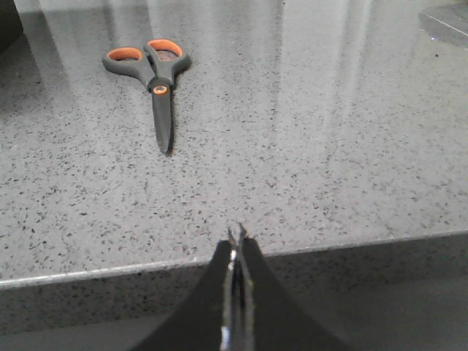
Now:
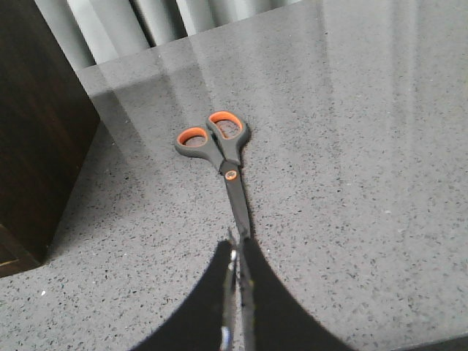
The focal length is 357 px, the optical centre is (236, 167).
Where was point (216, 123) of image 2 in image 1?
[154, 49]
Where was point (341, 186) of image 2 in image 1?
[275, 115]
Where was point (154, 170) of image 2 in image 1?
[73, 80]
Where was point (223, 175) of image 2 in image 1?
[151, 90]
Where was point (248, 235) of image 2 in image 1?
[166, 142]
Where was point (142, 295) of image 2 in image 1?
[27, 184]
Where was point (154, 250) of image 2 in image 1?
[52, 146]
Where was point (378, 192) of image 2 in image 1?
[310, 123]
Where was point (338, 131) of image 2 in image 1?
[280, 74]
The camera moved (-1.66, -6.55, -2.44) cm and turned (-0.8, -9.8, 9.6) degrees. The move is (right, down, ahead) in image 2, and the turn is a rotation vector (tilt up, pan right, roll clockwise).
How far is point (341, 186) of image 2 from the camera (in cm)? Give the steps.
Same point in image 1: (275, 115)
Lens distortion: small
Without the rotation = (275, 115) rotated by (0.8, 9.8, -9.6) degrees = (328, 97)
Disparity in y = 97 - 186 = -89 px
Pixels from centre = 97 - 167 = -70 px
Depth = (focal length * move down - pixels from centre * move ahead) / disparity = (357 * (-6.55) - (-70) * (-2.44)) / (-89) = (-2338.35 - 170.8) / (-89) = -2509.15 / (-89) = 28.2 cm
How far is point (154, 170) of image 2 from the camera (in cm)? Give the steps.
Same point in image 1: (73, 80)
Lens distortion: small
Without the rotation = (73, 80) rotated by (0.8, 9.8, -9.6) degrees = (130, 102)
Disparity in y = 102 - 170 = -68 px
Pixels from centre = 102 - 167 = -65 px
Depth = (focal length * move down - pixels from centre * move ahead) / disparity = (357 * (-6.55) - (-65) * (-2.44)) / (-68) = (-2338.35 - 158.6) / (-68) = -2496.95 / (-68) = 36.7 cm
